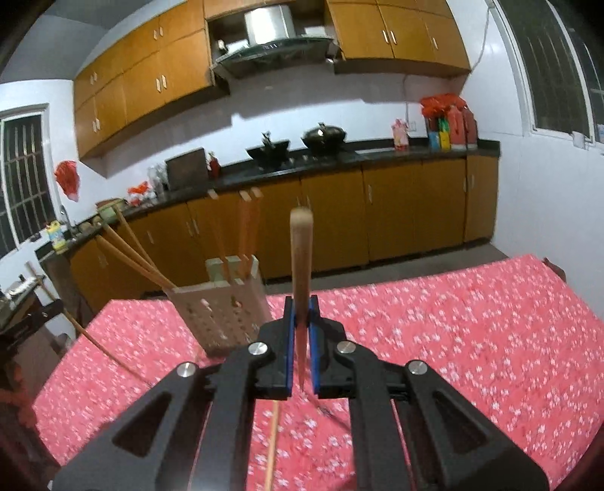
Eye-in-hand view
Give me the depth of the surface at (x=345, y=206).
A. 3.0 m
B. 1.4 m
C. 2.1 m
B
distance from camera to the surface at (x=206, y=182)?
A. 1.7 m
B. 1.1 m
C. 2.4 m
A
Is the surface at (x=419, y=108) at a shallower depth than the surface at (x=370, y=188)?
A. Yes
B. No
B
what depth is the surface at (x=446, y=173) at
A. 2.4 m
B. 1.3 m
B
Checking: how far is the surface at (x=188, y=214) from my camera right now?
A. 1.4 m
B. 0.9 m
A
